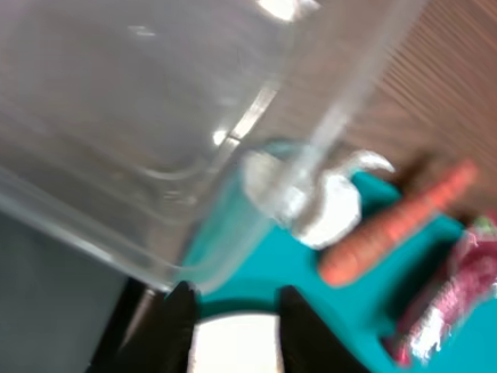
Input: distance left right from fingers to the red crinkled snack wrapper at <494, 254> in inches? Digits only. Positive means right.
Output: 7.3
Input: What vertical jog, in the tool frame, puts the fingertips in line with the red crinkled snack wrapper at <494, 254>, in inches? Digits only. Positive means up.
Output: -3.9
